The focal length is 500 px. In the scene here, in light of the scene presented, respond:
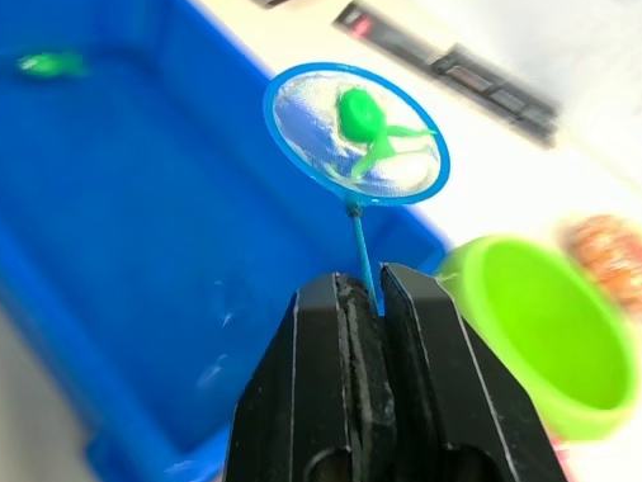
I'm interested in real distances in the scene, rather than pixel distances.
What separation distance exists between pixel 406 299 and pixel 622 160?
0.734 metres

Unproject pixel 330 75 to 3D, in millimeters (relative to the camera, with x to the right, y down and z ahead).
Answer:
(4, -66, 198)

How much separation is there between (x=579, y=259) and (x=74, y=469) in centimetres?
44.6

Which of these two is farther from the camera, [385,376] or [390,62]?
[390,62]

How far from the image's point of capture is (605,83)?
0.660 metres

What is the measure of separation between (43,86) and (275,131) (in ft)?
0.710

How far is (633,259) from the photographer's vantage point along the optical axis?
475 mm

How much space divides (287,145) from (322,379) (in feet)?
0.437

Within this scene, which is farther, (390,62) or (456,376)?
(390,62)

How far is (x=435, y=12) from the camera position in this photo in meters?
0.747

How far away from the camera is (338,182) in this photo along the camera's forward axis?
180 mm

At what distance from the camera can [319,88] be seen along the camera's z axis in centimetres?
19.3

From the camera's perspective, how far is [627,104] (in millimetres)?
656

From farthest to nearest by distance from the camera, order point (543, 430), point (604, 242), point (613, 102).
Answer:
point (613, 102)
point (604, 242)
point (543, 430)

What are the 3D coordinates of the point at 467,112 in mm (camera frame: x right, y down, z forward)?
(177, -155, 594)

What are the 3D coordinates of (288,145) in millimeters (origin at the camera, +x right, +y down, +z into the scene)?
(-12, -35, 183)

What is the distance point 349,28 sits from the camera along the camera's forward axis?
1.971ft

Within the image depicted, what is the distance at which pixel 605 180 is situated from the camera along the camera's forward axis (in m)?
0.632

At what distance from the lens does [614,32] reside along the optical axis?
631mm

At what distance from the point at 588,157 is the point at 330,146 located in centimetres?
58.3

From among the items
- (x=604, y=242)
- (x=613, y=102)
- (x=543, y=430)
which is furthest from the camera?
(x=613, y=102)

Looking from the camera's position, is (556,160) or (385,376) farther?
(556,160)

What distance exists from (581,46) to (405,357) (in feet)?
2.413
